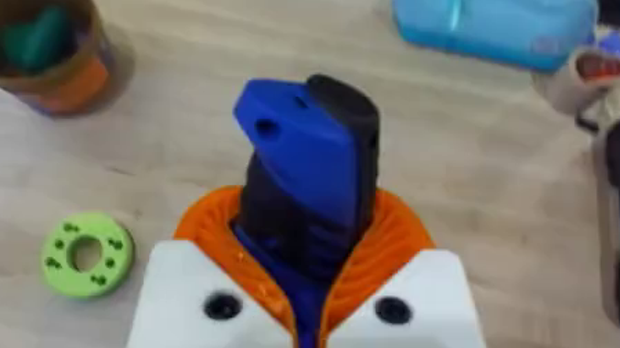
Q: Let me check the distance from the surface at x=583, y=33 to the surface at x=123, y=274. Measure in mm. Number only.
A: 594
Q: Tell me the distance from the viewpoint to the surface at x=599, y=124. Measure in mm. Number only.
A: 633
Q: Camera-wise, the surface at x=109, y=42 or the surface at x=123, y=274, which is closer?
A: surface at x=123, y=274
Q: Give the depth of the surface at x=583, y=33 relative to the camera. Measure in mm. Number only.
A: 613
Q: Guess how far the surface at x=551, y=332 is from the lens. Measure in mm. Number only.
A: 542
